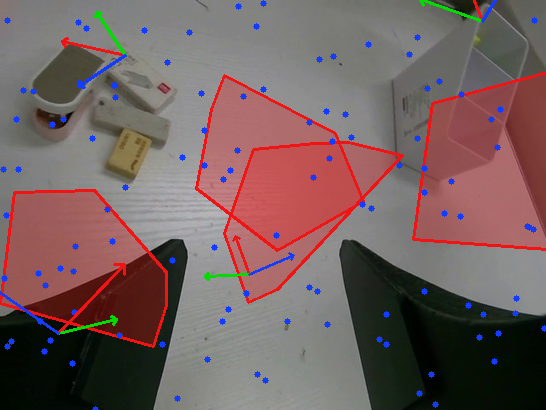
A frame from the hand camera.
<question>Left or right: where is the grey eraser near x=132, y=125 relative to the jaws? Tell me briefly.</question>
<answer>Easy: left.</answer>
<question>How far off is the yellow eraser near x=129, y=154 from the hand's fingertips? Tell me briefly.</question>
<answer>Around 150 millimetres, I'd say.</answer>
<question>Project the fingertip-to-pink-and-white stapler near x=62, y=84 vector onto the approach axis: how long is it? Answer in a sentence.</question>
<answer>That'd be 114 millimetres.</answer>
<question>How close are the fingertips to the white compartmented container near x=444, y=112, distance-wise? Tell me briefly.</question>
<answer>Estimated at 327 millimetres.</answer>
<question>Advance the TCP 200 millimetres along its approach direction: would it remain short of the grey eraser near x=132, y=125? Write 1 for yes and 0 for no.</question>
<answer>0</answer>
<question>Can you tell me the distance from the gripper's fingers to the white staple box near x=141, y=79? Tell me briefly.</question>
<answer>Around 193 millimetres, I'd say.</answer>
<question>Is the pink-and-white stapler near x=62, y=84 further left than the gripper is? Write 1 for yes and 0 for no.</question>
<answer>1</answer>
